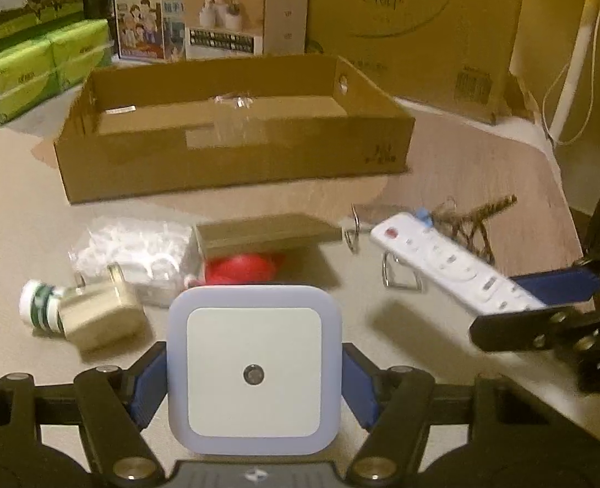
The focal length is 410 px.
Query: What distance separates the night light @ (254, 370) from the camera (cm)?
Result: Approx. 12.6 centimeters
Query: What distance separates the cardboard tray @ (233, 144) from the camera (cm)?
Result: Approx. 33.5 centimeters
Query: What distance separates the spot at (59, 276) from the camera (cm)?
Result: Approx. 26.3 centimeters
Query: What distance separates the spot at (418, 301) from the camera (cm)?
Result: Approx. 28.5 centimeters
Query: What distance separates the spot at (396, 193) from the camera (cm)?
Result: Approx. 38.7 centimeters
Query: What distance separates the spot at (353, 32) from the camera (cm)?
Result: Approx. 55.1 centimeters
